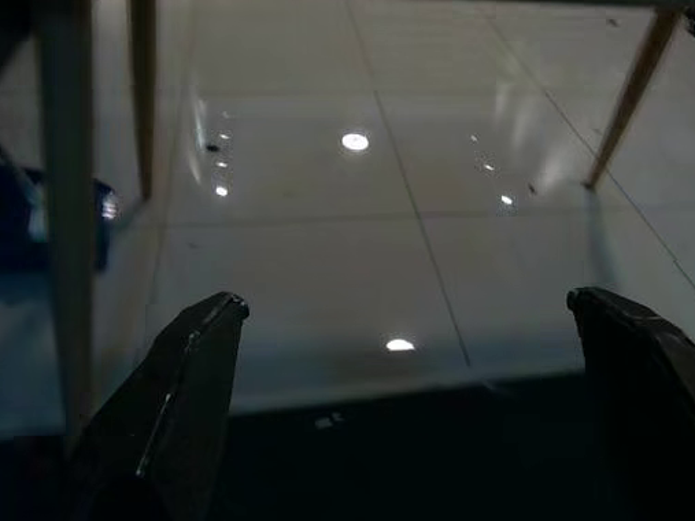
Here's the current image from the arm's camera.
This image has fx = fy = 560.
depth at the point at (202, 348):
3.3 in
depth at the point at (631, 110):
45.3 in
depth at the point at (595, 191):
51.6 in
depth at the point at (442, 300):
42.2 in
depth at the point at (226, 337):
3.9 in
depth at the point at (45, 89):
19.7 in
